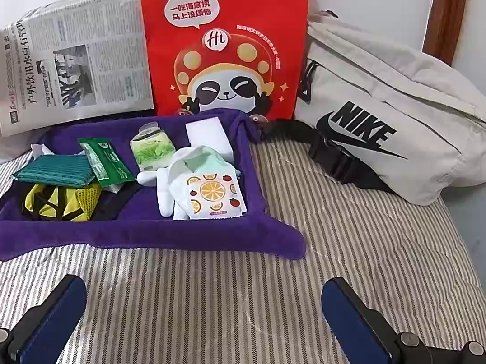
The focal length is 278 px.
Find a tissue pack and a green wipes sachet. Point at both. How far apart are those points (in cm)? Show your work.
Tissue pack: at (152, 146), depth: about 37.5 cm
Green wipes sachet: at (104, 157), depth: about 37.8 cm
Gap across the image: about 7.3 cm
Depth gap = 37.8 - 37.5 = 0.3 cm
Total distance = sqrt(gap across the image^2 + depth gap^2) = sqrt(7.3^2 + 0.3^2) = 7.3 cm
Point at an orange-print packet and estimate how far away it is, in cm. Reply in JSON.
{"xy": [215, 196], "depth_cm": 31.0}
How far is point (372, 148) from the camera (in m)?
0.333
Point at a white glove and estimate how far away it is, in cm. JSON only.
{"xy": [171, 184], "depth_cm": 31.9}
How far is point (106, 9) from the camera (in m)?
0.308
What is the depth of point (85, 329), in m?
0.242
